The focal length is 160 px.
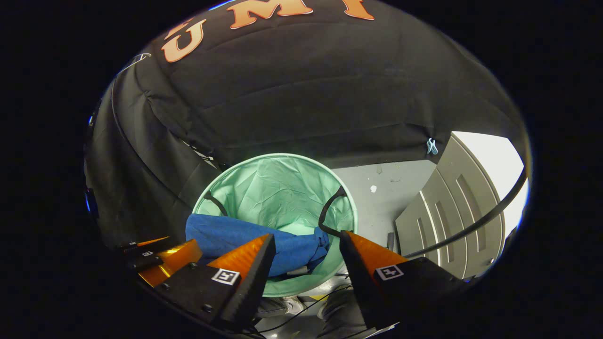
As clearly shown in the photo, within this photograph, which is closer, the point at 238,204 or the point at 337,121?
the point at 238,204

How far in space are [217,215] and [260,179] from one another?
18.2cm

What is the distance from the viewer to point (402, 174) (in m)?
0.947

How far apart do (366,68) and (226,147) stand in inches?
38.23

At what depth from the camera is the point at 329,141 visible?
0.912 metres

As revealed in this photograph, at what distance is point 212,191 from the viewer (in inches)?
14.16

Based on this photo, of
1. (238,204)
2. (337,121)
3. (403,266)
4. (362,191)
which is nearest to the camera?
(403,266)

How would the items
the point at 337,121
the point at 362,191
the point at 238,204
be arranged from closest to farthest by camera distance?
the point at 238,204 → the point at 337,121 → the point at 362,191

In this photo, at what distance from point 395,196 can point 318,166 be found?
77.1 centimetres

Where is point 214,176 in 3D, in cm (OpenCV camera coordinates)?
(-58.6, 2.4, 88.9)

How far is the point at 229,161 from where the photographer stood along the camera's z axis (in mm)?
1010

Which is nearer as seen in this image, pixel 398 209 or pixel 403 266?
pixel 403 266

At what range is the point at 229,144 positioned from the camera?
876 mm

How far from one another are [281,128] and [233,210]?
57.6 cm

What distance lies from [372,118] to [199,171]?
3.676 ft

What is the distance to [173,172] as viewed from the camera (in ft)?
2.349

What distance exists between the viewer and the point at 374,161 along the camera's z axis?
1032 mm

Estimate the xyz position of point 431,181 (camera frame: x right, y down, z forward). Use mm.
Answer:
(428, 30, 363)

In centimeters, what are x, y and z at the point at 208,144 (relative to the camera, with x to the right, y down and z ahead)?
(-62.2, -21.7, 84.7)

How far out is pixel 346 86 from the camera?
604 millimetres

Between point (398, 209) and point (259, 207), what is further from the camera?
point (398, 209)

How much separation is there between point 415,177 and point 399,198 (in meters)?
0.264

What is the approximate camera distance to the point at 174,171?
72.0 centimetres
